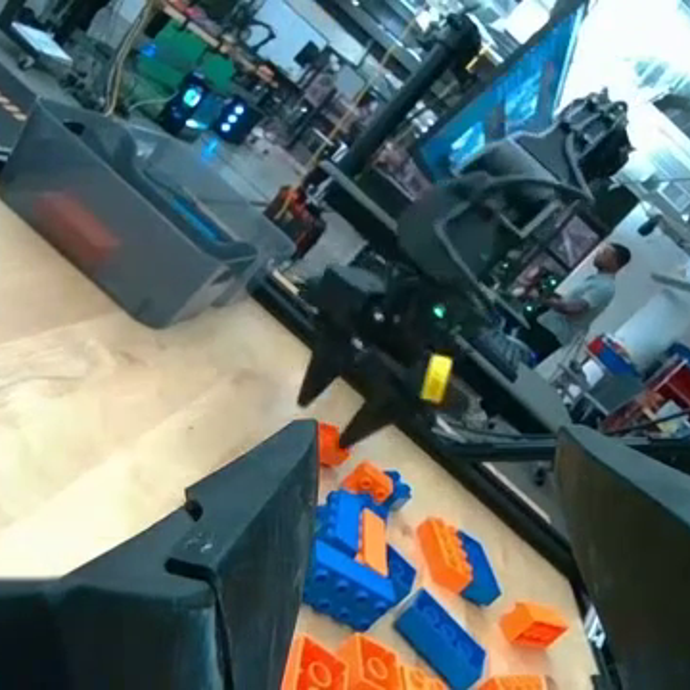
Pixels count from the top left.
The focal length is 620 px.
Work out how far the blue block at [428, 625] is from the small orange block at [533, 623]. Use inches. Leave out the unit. 6.2
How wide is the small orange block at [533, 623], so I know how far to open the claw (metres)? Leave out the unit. 0.046
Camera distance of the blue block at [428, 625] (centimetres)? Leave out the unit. 42.4
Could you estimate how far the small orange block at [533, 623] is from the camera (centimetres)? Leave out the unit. 53.6
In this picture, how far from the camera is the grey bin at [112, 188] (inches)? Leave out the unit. 19.1
